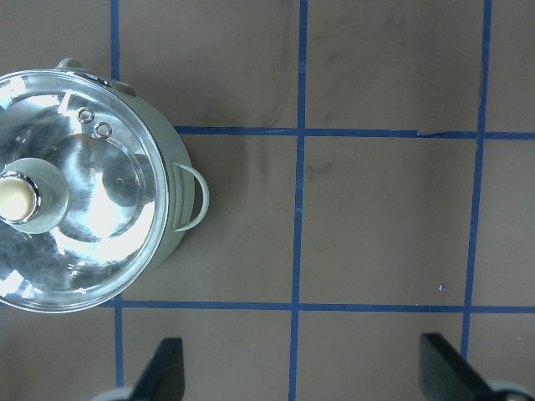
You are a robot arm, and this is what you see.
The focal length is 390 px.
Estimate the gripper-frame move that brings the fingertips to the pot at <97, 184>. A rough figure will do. 19 centimeters left, 5 centimeters up, 25 centimeters forward
